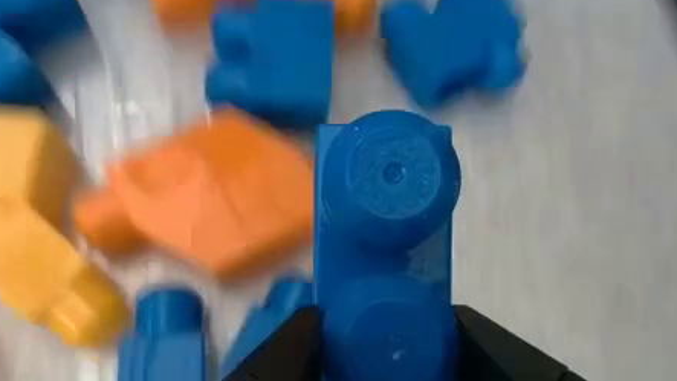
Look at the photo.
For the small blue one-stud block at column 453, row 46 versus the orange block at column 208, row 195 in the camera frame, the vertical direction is up.
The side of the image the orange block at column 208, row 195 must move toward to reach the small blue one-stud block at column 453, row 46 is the right.
